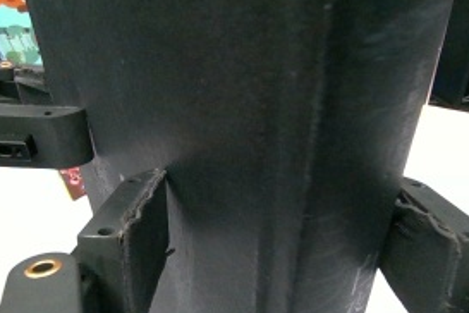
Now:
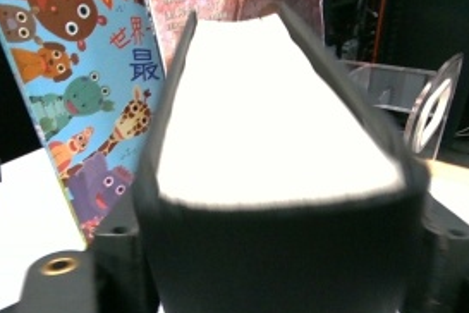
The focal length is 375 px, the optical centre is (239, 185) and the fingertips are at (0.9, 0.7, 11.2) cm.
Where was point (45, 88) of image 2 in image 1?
[9, 19]
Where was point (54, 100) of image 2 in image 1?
[20, 33]
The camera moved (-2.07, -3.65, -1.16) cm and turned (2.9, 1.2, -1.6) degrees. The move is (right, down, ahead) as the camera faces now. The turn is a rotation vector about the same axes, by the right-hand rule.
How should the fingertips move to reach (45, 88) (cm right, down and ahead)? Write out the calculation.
In image 1: (9, 19)
Lens distortion: small
Without the rotation = (9, 19) rotated by (-2.9, -1.2, 1.6) degrees = (8, 33)
Parallax in y = 33 - 88 = -55 px
Pixels from centre = 33 - 185 = -152 px
Depth = (focal length * move down - pixels from centre * move ahead) / parallax = (375 * (-3.65) - (-152) * (-1.16)) / (-55) = (-1368.75 - 176.32) / (-55) = -1545.07 / (-55) = 28.1 cm
Right of the camera: about -14.6 cm
Down from the camera: about -7.4 cm
Offset = (right, down, depth) - fingertips = (-14.6, -7.4, 28.1) - (0.9, 0.7, 11.2) = (-15.5, -8.1, 16.9) cm
Would closing now pinch that exact spot? no
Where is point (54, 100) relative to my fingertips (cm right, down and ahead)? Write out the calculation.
In image 1: (20, 33)
Lens distortion: small
Without the rotation = (20, 33) rotated by (-2.9, -1.2, 1.6) degrees = (18, 47)
Parallax in y = 47 - 100 = -53 px
Pixels from centre = 47 - 185 = -138 px
Depth = (focal length * move down - pixels from centre * move ahead) / parallax = (375 * (-3.65) - (-138) * (-1.16)) / (-53) = (-1368.75 - 160.08) / (-53) = -1528.83 / (-53) = 28.8 cm
Right of the camera: about -14.4 cm
Down from the camera: about -6.6 cm
Offset = (right, down, depth) - fingertips = (-14.4, -6.6, 28.8) - (0.9, 0.7, 11.2) = (-15.3, -7.3, 17.6) cm
Would closing now pinch that exact spot? no
